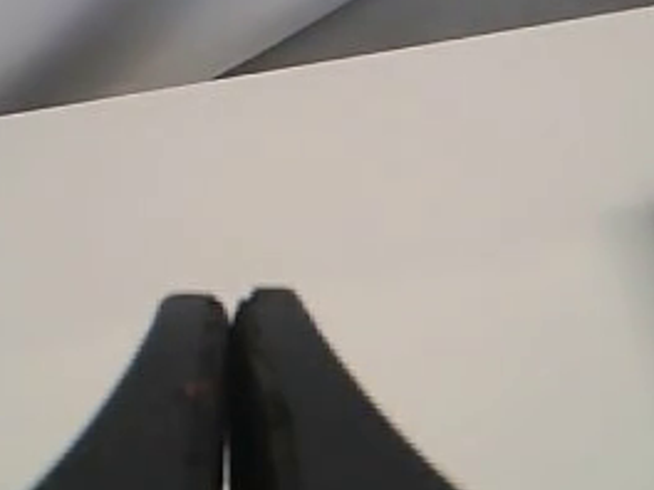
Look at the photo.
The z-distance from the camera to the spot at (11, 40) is 934 mm.
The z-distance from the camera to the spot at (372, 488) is 83 mm.
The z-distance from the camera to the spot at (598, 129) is 586 mm.
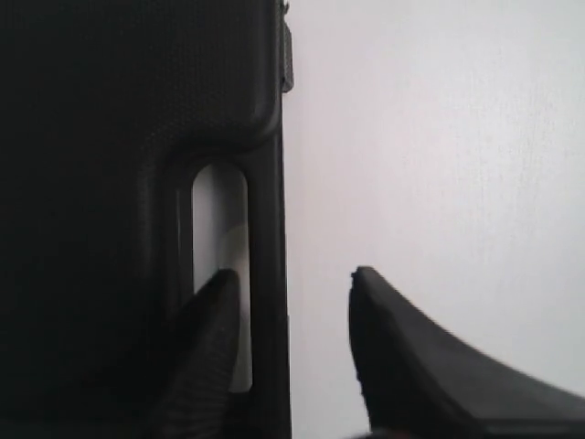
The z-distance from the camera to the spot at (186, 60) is 146 mm.
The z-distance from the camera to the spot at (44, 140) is 146 mm.
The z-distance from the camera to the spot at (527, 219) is 202 mm.
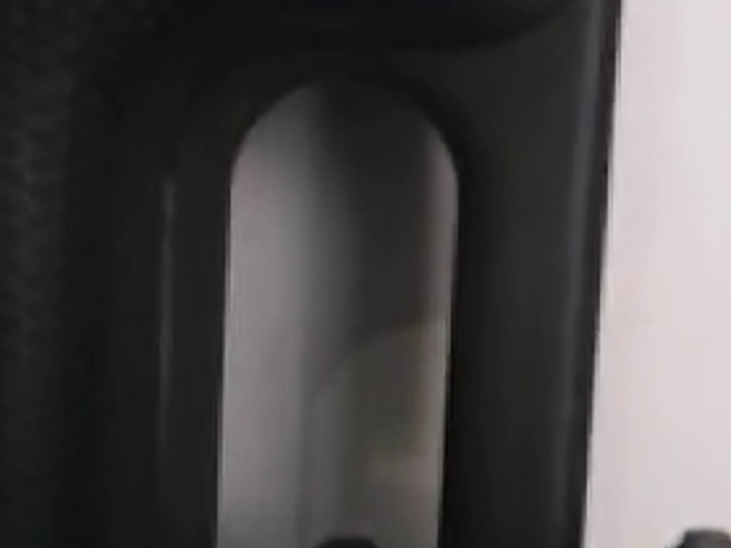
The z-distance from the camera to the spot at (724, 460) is 148 mm.
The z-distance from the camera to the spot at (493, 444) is 109 mm.
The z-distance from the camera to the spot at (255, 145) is 153 mm.
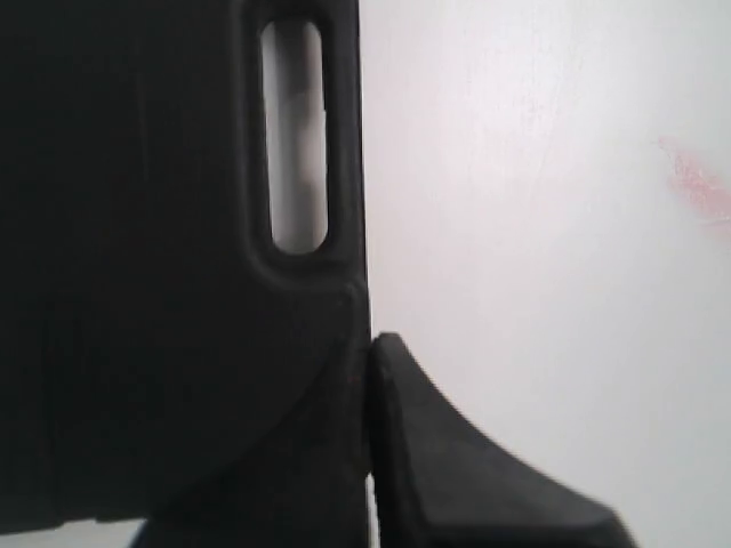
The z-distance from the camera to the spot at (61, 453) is 195 mm.
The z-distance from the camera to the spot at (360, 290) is 211 mm.
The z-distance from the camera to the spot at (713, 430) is 305 mm.
